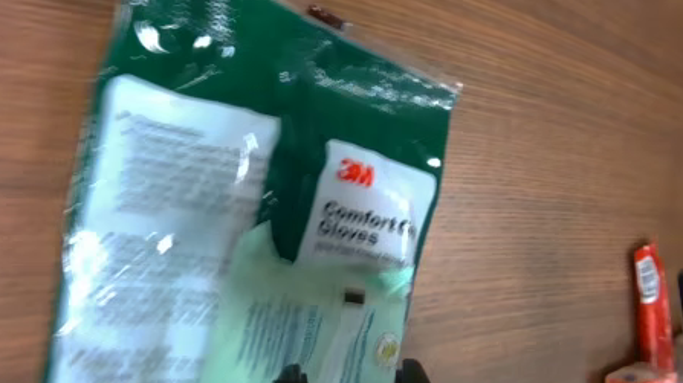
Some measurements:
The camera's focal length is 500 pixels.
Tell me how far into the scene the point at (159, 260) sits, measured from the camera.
15.2 cm

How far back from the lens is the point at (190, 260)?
15.6 cm

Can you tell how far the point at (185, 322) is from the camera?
15.7 cm

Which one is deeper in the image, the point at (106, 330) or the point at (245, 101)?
The point at (245, 101)

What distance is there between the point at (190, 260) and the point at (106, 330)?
3.0 cm

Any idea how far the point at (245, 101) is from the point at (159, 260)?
5.7 cm

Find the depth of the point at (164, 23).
15.2 cm

